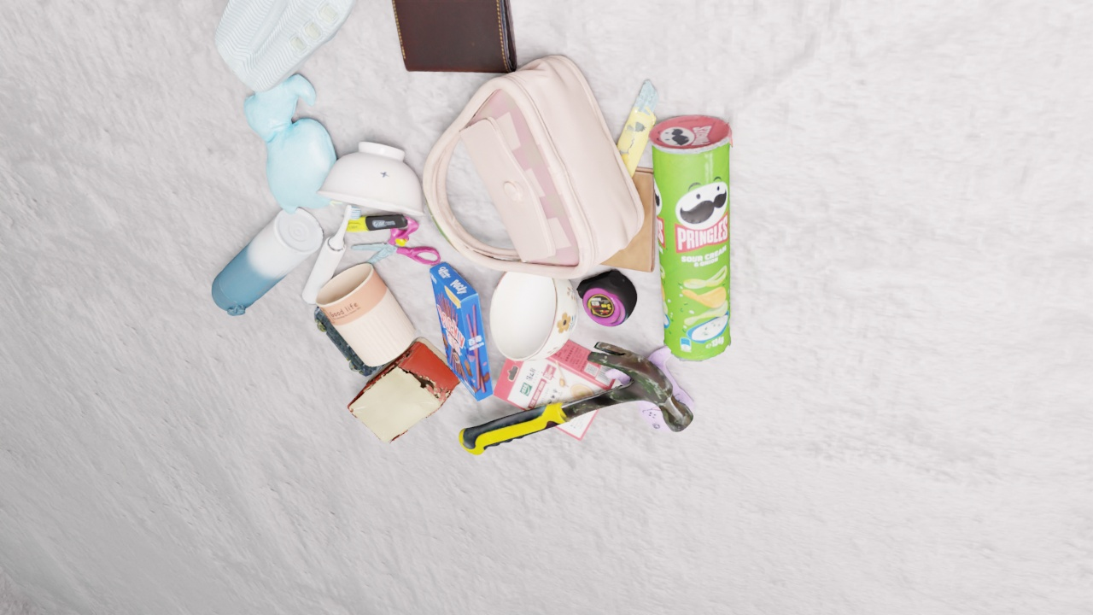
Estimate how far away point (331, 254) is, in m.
0.961
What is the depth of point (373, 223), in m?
0.906
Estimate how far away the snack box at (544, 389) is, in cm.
95.3
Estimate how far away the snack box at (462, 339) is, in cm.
95.0
